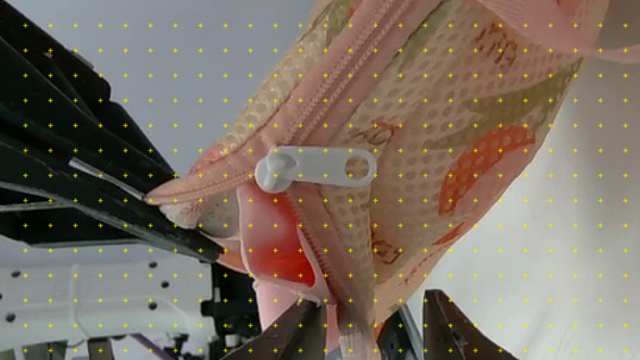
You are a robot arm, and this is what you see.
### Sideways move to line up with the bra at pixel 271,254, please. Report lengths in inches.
0.9 inches to the left.

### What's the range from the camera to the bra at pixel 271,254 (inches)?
Approx. 5.1 inches.

